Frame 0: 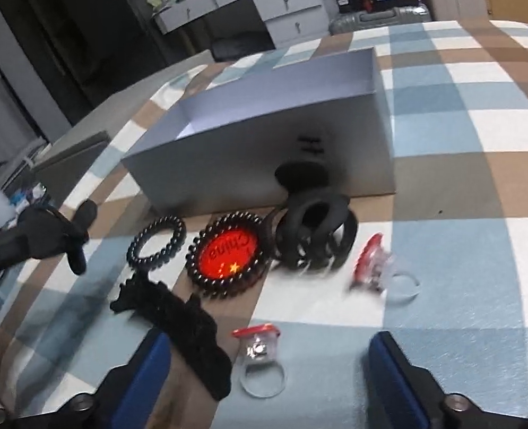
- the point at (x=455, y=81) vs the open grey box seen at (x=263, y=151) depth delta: 73 mm
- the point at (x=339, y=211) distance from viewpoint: 147 mm
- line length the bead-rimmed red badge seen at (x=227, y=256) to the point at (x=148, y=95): 477 mm
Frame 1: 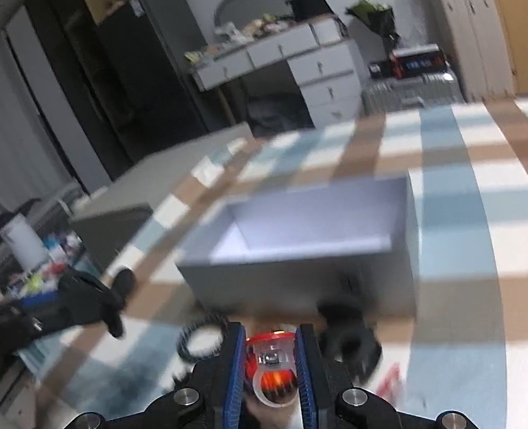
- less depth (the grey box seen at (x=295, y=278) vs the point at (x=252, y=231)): the grey box seen at (x=295, y=278)
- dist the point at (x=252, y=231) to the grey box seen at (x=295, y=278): 127 mm
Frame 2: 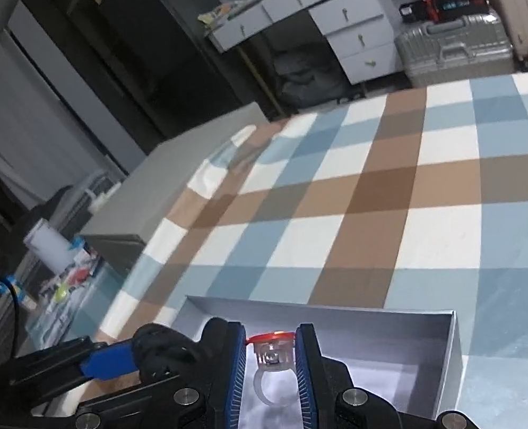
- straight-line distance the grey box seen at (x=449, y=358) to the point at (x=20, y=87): 3720 mm
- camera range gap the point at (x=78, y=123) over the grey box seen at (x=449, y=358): 2699 mm
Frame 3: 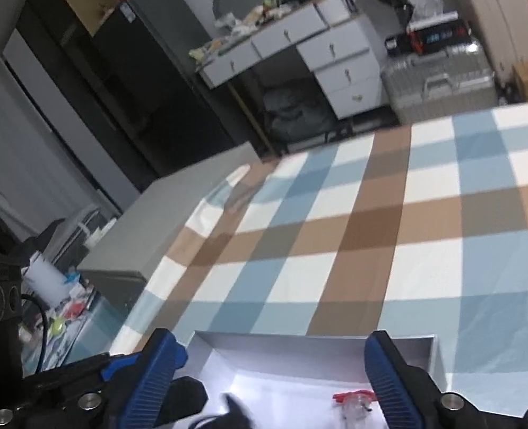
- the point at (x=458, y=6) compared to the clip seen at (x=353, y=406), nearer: the clip seen at (x=353, y=406)
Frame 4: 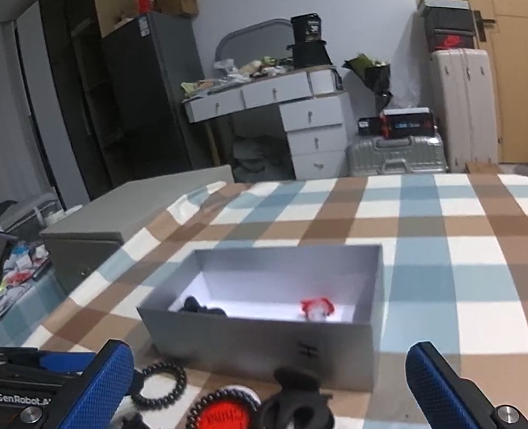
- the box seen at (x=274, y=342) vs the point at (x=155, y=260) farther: the point at (x=155, y=260)
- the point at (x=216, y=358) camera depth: 229 mm
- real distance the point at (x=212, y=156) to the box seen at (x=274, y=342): 2131 mm
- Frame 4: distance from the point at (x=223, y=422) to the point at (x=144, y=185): 744 mm
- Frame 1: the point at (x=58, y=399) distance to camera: 255 mm
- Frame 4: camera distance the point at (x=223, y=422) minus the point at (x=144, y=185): -651 mm
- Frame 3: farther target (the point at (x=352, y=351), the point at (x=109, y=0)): the point at (x=109, y=0)
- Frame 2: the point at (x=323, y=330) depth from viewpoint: 169 mm
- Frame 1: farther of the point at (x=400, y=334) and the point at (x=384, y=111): the point at (x=384, y=111)
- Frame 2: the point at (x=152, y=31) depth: 1748 mm
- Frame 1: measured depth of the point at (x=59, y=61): 2243 mm
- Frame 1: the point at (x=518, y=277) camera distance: 181 mm
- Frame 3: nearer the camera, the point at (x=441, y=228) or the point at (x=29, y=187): the point at (x=441, y=228)
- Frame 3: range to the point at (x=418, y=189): 331 mm
